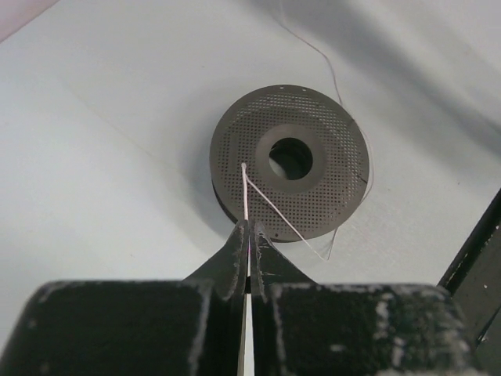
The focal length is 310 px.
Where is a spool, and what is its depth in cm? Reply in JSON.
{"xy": [301, 146], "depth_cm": 39.9}
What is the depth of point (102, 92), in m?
0.440
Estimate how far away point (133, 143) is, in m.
0.428
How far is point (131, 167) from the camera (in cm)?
42.0
